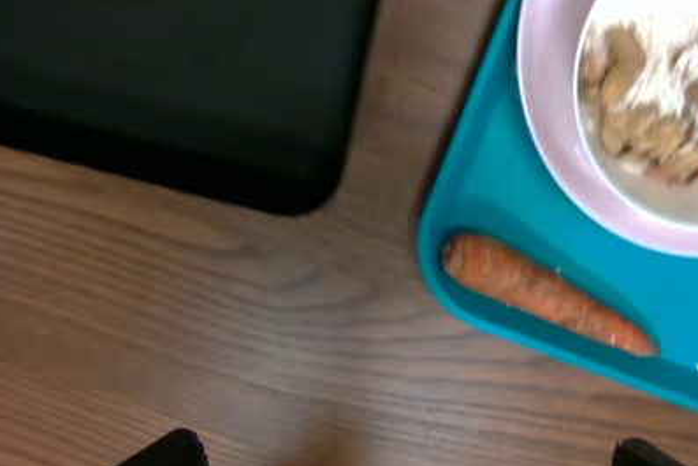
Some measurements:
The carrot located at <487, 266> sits 175 millimetres from the gripper's fingertips.
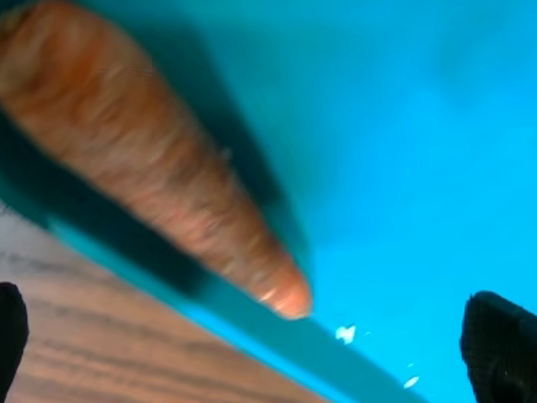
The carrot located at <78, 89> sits 53 millimetres from the gripper's fingertips.
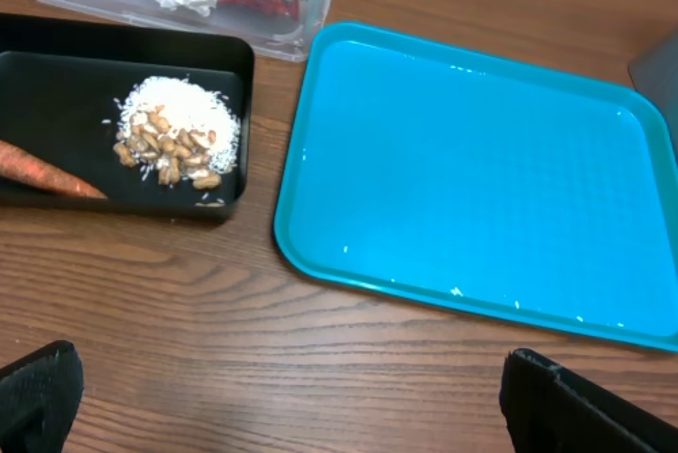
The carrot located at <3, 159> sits 349 millimetres from the gripper's fingertips.
